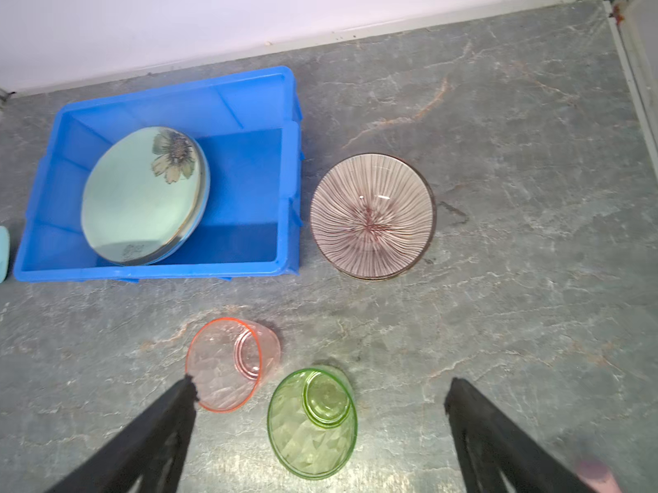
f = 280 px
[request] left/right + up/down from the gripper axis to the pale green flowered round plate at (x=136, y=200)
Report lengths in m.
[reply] Left 0.272 m / down 0.053 m
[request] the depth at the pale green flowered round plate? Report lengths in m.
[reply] ~0.415 m
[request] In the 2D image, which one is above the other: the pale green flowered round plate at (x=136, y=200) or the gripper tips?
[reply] The pale green flowered round plate at (x=136, y=200)
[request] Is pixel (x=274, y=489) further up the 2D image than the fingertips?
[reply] No
